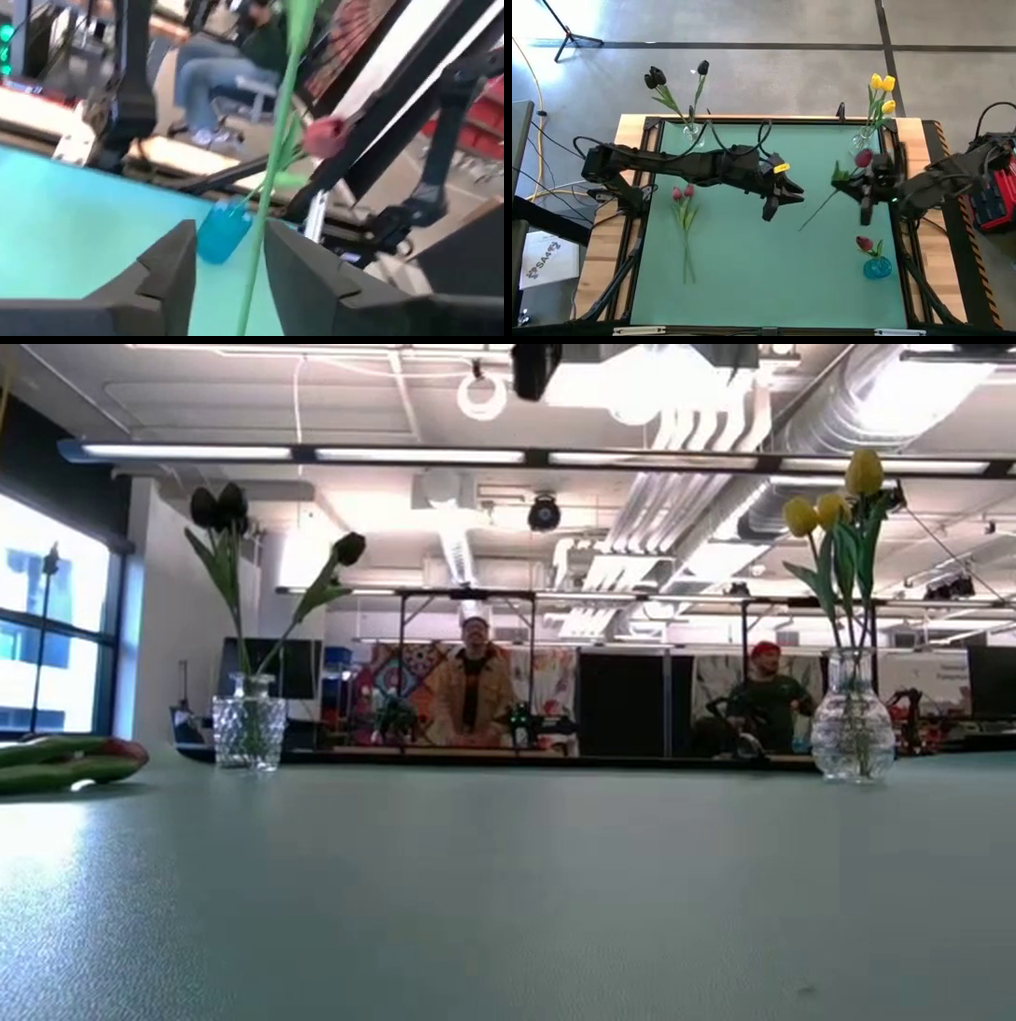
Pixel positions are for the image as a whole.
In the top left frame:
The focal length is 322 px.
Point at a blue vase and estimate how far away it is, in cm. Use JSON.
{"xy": [223, 232], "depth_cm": 46.8}
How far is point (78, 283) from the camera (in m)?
0.389
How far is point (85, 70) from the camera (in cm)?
237.6
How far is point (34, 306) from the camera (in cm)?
3.5
